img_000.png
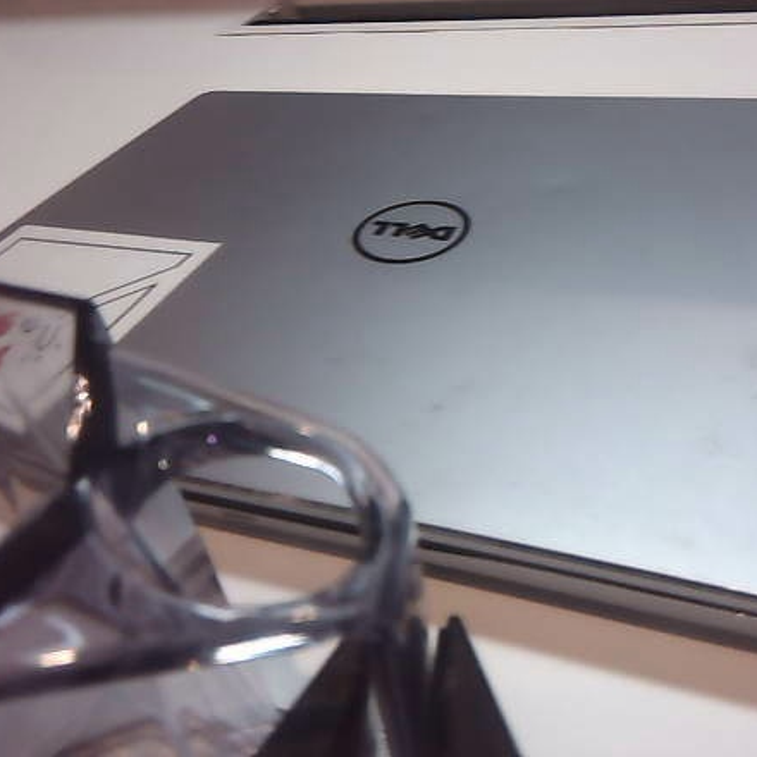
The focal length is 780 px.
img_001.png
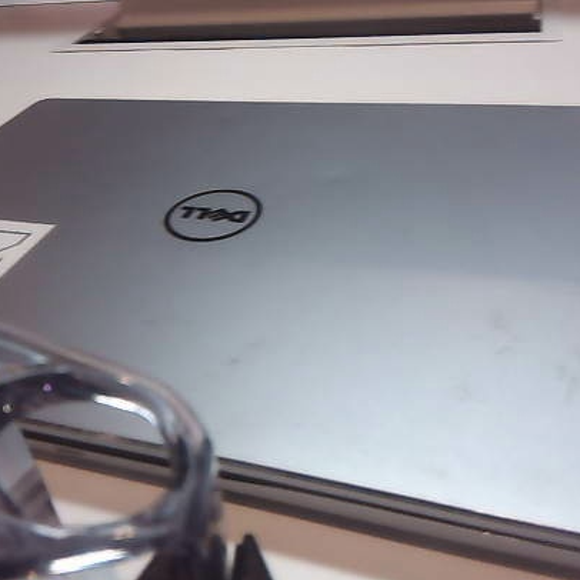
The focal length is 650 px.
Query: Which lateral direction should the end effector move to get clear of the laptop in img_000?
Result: left
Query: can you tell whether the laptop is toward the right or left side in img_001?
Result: right
